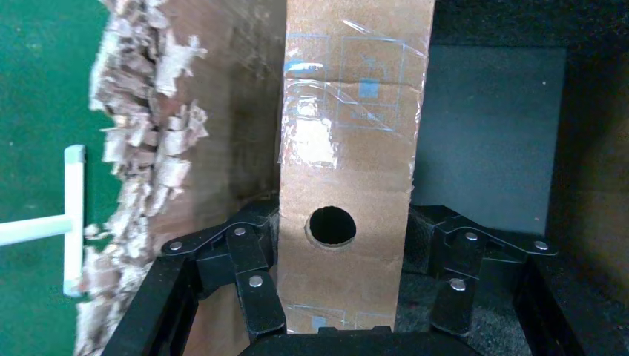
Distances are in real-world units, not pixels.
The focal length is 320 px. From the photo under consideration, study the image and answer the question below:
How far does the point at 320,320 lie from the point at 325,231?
0.039 metres

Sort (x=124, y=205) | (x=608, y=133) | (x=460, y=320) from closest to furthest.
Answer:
(x=460, y=320)
(x=124, y=205)
(x=608, y=133)

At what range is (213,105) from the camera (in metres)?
0.144

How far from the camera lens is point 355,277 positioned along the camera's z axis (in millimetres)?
136

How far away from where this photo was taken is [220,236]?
12.2 centimetres

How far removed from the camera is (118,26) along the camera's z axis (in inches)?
4.13

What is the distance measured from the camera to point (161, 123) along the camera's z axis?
0.396ft

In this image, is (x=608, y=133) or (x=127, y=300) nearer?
(x=127, y=300)

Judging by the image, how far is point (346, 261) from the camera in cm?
13.6

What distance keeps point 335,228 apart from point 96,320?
94mm

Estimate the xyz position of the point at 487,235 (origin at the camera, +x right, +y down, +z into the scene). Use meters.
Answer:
(0.063, 0.020, 0.117)

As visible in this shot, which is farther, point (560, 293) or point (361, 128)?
point (361, 128)

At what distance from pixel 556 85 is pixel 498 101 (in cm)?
4.9

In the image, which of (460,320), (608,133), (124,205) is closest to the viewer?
(460,320)

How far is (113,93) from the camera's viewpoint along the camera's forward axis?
10.6 cm

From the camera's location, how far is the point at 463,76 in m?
0.299

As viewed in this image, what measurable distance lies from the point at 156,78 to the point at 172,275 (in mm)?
70

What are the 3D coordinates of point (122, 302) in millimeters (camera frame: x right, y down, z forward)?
(-69, 43, 115)

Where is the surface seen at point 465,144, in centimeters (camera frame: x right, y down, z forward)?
(14.2, -3.5, 30.5)

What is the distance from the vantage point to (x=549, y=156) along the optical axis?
293 mm

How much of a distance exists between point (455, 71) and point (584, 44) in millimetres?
100

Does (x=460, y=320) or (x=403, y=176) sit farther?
(x=403, y=176)

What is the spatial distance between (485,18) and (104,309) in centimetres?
29.3
